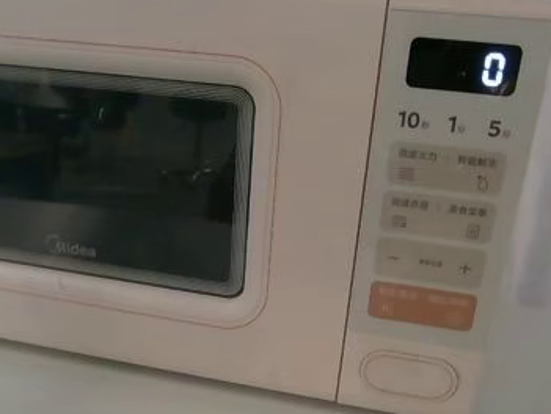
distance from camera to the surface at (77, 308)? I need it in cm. 40.1 centimetres
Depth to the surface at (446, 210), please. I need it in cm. 33.2 centimetres
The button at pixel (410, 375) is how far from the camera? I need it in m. 0.363 metres
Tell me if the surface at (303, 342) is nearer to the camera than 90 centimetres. yes
